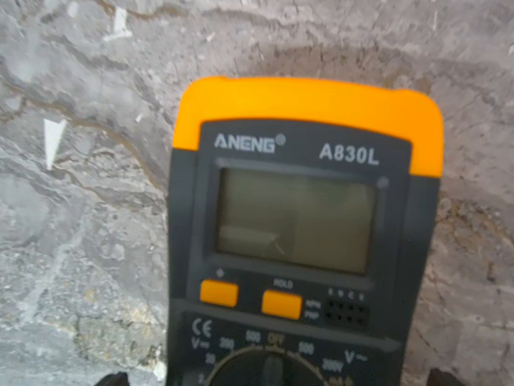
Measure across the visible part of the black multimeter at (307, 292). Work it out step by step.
Physical size: about 6.7 cm
Edge pixels: (169, 287), (417, 296)
Apparent size = sqrt((417 - 169)^2 + (296 - 287)^2) = 248 px
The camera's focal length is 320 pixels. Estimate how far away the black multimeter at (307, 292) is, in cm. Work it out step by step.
Depth = focal length * physical size / apparent size = 320 * 6.7 / 248 = 8.6 cm
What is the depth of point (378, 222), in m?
0.08
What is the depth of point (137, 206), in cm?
12.3
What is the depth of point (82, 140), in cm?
12.5
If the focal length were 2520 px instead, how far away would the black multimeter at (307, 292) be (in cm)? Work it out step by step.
Depth = focal length * physical size / apparent size = 2520 * 6.7 / 248 = 68.1 cm
